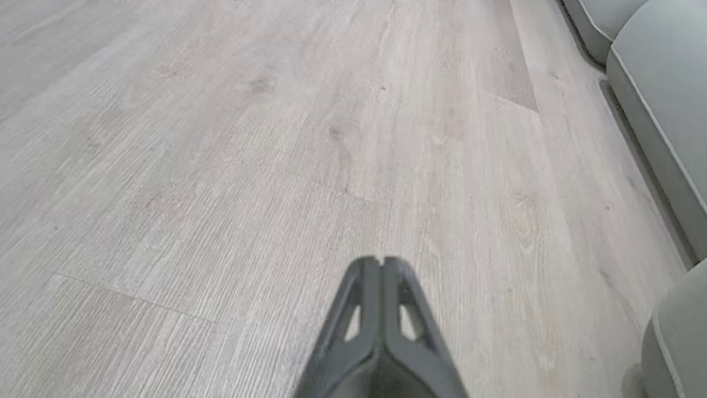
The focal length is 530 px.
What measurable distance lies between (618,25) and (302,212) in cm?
143.1

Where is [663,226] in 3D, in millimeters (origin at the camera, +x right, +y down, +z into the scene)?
(696, 61, 1119)

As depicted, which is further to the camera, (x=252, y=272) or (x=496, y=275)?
(x=496, y=275)

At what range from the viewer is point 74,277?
599mm

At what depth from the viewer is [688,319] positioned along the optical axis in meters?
0.613

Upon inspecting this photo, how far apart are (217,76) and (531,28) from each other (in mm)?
1329

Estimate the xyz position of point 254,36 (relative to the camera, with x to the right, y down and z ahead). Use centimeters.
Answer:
(-21.0, -34.5, 113.7)

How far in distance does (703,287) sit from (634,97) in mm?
946

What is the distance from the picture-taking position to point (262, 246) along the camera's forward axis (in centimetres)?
71.7

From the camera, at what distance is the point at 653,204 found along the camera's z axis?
1.174 m

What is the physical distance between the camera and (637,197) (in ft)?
3.863

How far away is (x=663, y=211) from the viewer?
1167mm

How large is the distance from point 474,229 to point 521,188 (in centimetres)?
20.9

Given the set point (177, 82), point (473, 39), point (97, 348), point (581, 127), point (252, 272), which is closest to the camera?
point (97, 348)

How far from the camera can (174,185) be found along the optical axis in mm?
748

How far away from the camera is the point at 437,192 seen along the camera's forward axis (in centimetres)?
93.6

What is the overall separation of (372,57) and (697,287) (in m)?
0.870

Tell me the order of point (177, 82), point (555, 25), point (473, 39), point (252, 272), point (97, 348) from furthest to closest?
1. point (555, 25)
2. point (473, 39)
3. point (177, 82)
4. point (252, 272)
5. point (97, 348)

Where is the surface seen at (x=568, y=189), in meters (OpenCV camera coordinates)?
(0.463, -0.020, 1.097)

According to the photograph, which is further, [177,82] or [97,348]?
[177,82]

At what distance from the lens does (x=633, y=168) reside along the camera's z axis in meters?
1.290

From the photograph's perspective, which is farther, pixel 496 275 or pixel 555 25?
pixel 555 25

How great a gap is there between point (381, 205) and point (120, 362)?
17.73 inches
